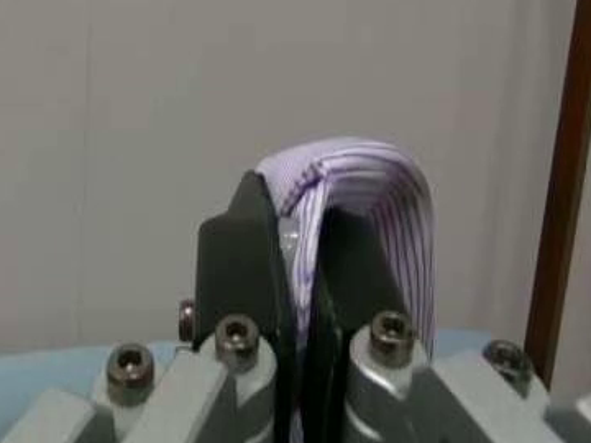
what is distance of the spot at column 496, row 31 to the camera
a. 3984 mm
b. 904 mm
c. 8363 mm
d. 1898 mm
b

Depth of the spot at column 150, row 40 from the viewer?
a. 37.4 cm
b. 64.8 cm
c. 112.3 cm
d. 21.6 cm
b

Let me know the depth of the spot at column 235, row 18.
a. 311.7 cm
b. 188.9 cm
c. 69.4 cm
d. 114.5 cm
c

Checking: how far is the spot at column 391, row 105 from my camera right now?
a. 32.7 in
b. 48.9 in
a

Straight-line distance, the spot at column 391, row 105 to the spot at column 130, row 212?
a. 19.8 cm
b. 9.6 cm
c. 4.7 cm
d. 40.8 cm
d

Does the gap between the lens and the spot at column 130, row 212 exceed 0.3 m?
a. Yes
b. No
a

